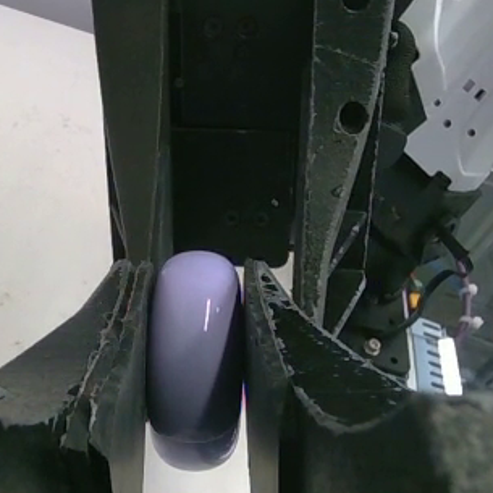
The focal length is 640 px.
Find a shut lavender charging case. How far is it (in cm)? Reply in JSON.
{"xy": [198, 372], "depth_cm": 12.4}
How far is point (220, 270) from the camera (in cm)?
13.4
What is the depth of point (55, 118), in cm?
63.1
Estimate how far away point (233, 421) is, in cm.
12.7
